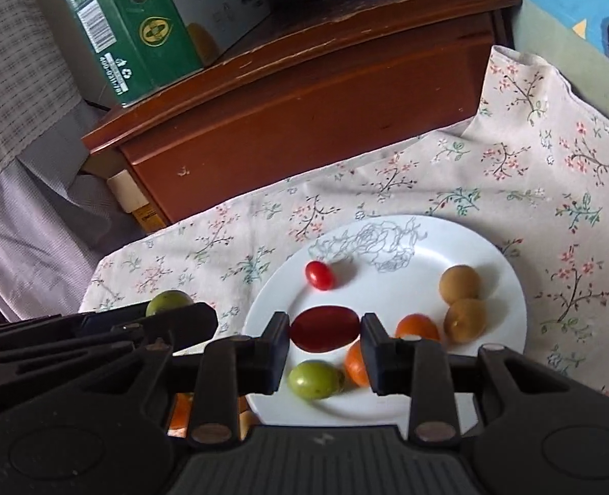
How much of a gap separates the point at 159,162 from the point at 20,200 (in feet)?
1.040

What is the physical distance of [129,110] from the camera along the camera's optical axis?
354 millimetres

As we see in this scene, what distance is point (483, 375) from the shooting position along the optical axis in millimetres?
78

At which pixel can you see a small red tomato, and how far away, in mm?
(320, 275), 299 mm

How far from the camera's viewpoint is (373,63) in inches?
13.20

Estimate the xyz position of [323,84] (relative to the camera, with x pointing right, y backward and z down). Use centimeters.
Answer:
(1.8, -35.2, -16.1)

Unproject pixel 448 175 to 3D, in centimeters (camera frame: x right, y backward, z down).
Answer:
(14.0, -34.8, -6.9)

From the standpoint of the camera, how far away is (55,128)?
54.5cm

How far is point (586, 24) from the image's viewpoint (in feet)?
0.580

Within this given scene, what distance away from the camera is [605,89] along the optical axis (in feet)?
0.617

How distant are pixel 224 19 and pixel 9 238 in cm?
51.8

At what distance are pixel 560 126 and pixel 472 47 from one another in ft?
0.417

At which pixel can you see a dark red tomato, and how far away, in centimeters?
(324, 328), 14.1 centimeters

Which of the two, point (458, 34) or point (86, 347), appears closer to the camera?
point (86, 347)

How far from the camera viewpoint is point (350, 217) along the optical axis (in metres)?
0.357

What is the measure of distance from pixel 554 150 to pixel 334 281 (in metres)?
0.231

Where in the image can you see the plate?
(430, 241)

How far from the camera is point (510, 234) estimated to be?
274mm

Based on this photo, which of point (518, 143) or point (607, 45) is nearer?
point (607, 45)

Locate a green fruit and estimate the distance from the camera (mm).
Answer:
(314,379), 226 mm
